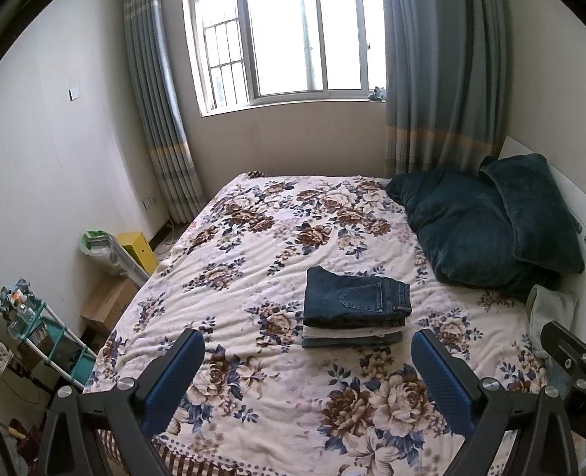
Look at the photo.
Operator: What's the range from the camera to the floral bed cover at pixel (263, 409)? (Use "n/a" if it's out of view.)
Robot: Around 56.7 cm
Operator: What is the depth value of the point at (388, 300)?
Robot: Around 67.0 cm
Operator: How far is the point at (483, 221) away from the point at (257, 352)?
Robot: Around 95.0 cm
